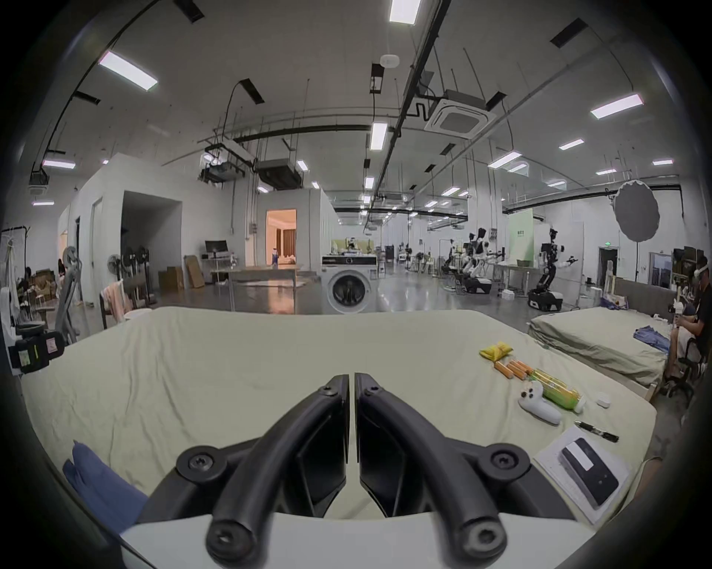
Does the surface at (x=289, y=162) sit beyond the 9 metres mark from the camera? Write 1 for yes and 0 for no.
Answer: 0
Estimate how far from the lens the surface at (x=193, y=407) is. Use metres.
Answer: approx. 0.324 metres
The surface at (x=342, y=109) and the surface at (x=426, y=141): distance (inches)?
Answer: approx. 139.5 inches
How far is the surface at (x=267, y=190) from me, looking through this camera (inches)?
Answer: approx. 262.1 inches
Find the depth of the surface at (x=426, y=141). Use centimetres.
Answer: approx. 637.5 centimetres
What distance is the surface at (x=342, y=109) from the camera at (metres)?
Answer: approx. 4.552 metres
